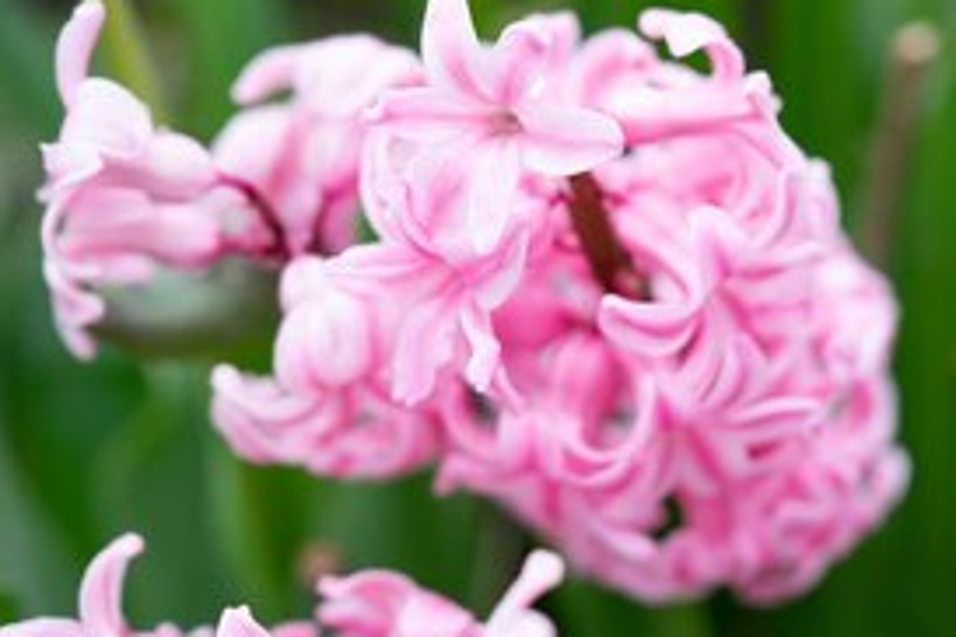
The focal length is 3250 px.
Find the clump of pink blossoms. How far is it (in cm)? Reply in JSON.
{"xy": [523, 288], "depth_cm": 48.5}
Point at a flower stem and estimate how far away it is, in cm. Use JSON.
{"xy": [894, 138], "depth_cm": 61.5}
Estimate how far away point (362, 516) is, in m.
0.651
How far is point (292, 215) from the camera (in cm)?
50.3
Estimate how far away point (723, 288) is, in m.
0.471
